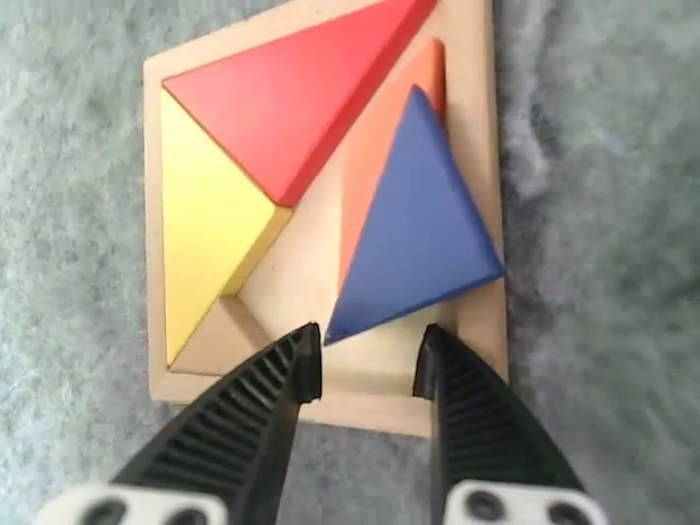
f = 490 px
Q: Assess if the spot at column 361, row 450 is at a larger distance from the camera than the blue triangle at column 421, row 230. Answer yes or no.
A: yes
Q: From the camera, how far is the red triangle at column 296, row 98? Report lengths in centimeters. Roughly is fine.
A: 14 centimeters
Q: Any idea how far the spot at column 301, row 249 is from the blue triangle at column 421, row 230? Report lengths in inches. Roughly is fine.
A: 2 inches
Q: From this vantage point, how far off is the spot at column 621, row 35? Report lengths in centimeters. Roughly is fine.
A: 11 centimeters
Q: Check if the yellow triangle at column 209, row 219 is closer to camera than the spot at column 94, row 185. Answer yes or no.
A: yes
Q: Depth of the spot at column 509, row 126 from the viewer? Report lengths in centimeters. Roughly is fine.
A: 12 centimeters
